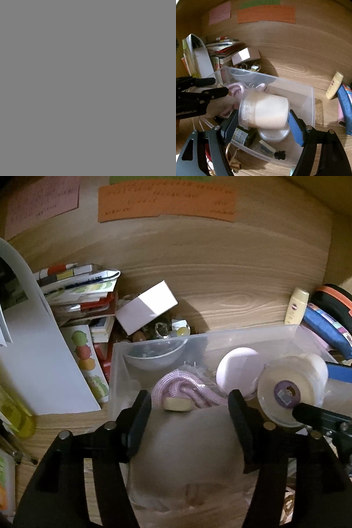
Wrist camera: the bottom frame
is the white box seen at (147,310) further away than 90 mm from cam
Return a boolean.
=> True
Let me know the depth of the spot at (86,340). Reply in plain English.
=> Close to 153 mm.
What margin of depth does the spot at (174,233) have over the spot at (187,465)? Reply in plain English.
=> Around 120 mm deeper.
